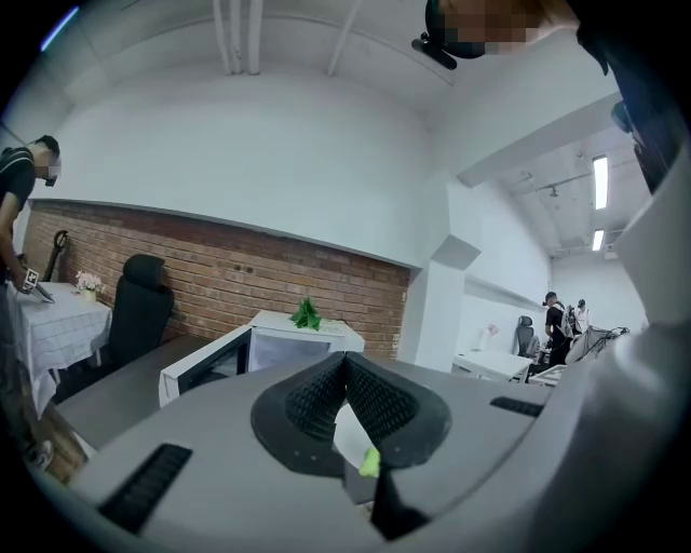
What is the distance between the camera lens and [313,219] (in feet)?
2.720

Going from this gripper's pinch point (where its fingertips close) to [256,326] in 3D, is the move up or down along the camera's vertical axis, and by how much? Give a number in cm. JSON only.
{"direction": "down", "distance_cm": 12.2}

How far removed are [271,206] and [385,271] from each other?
0.816 metres

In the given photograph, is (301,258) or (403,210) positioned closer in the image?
(301,258)

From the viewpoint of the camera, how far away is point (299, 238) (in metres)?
0.841

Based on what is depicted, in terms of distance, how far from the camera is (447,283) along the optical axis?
40.96 inches

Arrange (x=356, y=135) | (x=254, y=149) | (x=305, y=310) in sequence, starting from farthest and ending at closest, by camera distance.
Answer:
1. (x=356, y=135)
2. (x=254, y=149)
3. (x=305, y=310)

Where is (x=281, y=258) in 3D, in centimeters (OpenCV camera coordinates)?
(-36.3, -9.2, 89.1)

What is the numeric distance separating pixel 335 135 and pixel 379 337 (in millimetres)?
1418

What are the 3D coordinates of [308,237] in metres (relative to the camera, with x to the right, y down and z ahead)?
(-0.189, -0.195, 0.815)

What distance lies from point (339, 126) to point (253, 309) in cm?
133.4

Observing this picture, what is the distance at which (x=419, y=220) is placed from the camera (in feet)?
3.501

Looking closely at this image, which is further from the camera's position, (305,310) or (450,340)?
(450,340)

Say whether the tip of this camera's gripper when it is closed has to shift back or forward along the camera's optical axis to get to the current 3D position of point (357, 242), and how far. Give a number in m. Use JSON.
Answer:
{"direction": "forward", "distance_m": 0.793}

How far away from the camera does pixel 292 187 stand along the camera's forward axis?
0.799 metres

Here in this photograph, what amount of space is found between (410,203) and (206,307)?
144.8 cm

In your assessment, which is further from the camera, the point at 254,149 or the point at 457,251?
the point at 457,251

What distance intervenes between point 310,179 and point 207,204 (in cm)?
56.9

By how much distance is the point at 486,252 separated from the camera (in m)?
1.343

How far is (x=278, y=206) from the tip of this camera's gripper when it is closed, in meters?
0.853

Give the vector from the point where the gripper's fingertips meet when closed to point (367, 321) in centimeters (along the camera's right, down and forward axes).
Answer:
(14.1, 25.3, 93.0)

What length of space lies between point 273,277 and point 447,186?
1257mm

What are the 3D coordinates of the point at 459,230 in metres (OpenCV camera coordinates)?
(0.740, -0.286, 0.907)

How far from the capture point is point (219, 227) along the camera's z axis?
780mm

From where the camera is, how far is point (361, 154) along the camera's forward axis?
954 mm

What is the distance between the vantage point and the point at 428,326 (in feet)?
3.170

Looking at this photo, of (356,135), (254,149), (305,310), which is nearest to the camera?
(305,310)
